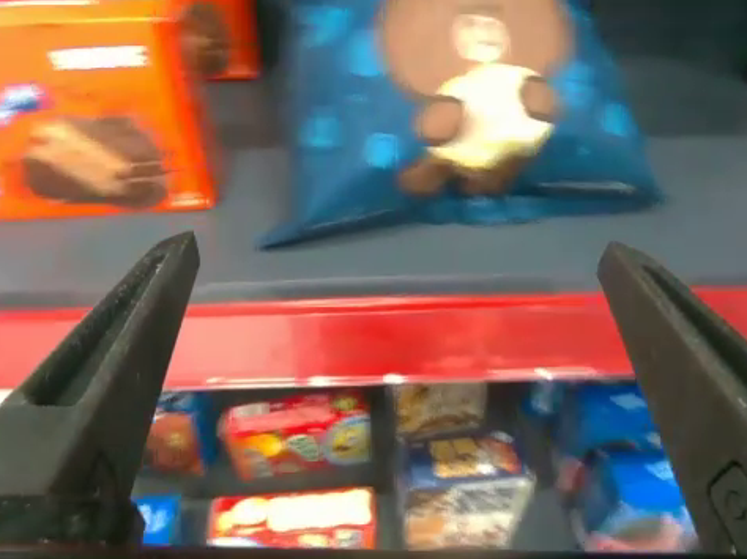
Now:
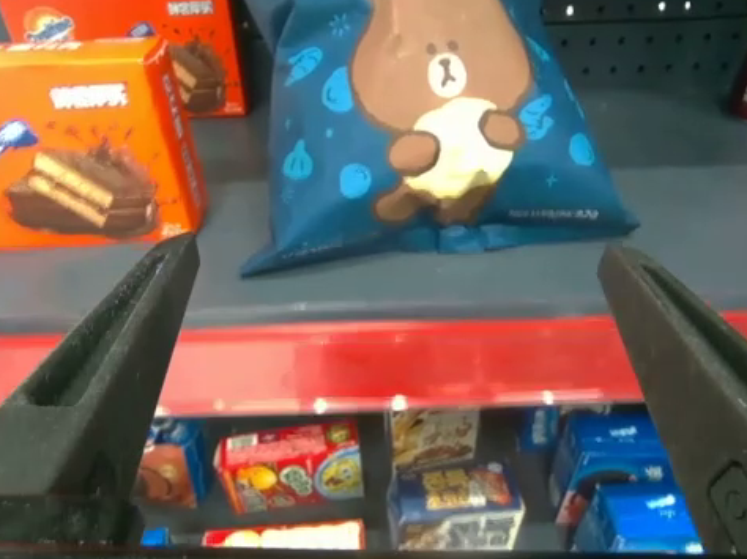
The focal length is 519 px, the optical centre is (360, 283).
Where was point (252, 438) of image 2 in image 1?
[260, 407]
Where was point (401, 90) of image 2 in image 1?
[432, 53]
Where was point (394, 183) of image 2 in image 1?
[419, 153]
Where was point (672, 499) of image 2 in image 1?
[672, 473]
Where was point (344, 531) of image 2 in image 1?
[352, 498]
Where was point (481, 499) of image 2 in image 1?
[489, 468]
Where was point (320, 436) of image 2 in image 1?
[327, 405]
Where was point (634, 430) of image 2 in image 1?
[640, 402]
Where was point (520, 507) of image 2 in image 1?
[528, 475]
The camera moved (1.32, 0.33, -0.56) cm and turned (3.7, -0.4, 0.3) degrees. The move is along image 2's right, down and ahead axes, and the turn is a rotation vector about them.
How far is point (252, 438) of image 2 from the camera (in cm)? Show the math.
Match in image 1: (260, 407)
Lens distortion: small
With the camera's turn undone = (260, 407) rotated by (-3.7, 0.4, -0.3) degrees = (263, 443)
Disparity in x = 263 − 252 = 11 px
Pixels from centre = 263 − 360 = -97 px
Depth = (focal length × move right − pixels from centre × move ahead) ÷ disparity = (519 × 1.32 − (-97) × (-0.56)) ÷ 11 = (685.08 − 54.32) ÷ 11 = 630.76 ÷ 11 = 57.3 cm
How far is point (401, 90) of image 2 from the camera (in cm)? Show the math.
Match in image 1: (432, 53)
Lens distortion: small
With the camera's turn undone = (432, 53) rotated by (-3.7, 0.4, -0.3) degrees = (433, 91)
Disparity in x = 433 − 401 = 32 px
Pixels from centre = 433 − 360 = 73 px
Depth = (focal length × move right − pixels from centre × move ahead) ÷ disparity = (519 × 1.32 − 73 × (-0.56)) ÷ 32 = (685.08 − (-40.88)) ÷ 32 = 725.96 ÷ 32 = 22.7 cm
